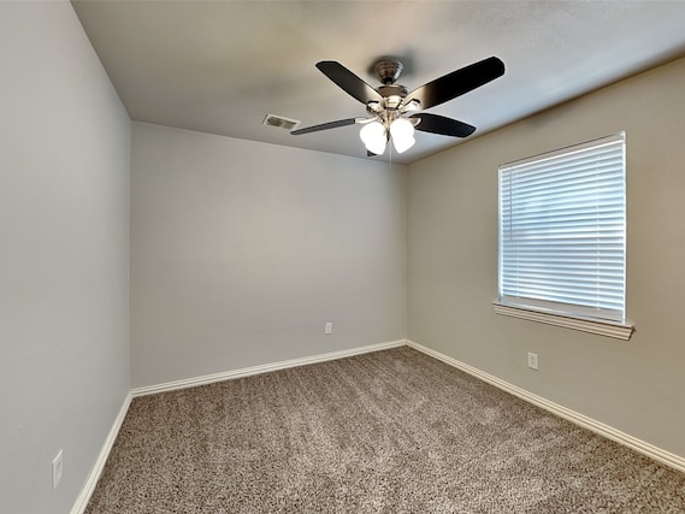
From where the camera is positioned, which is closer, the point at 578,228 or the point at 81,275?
the point at 81,275

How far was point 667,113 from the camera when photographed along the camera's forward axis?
1.84 meters

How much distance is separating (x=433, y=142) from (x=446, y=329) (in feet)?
6.63

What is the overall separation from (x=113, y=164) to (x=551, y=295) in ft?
11.3

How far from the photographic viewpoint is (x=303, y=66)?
6.01 ft

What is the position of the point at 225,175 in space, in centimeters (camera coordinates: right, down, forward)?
(-113, -79, 293)

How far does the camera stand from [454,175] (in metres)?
3.31

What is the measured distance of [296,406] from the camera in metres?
2.46

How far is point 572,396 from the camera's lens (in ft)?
7.54

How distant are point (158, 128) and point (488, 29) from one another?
2.61m

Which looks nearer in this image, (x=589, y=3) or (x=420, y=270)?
(x=589, y=3)

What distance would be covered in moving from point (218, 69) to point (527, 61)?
185 centimetres

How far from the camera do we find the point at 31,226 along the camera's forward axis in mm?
1059

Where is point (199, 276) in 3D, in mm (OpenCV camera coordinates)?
(-1347, 182, 2835)

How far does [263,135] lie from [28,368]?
2.43 metres

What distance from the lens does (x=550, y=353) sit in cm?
243

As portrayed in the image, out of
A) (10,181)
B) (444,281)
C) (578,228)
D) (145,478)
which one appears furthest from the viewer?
(444,281)

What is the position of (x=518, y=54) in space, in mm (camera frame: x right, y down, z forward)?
(996, -1148, 1738)

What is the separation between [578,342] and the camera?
2.26 metres

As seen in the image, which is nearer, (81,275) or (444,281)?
(81,275)

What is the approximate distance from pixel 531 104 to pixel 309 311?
2727 millimetres

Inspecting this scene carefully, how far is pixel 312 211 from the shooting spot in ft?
11.1

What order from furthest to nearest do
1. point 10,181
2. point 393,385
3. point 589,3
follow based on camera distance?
point 393,385
point 589,3
point 10,181
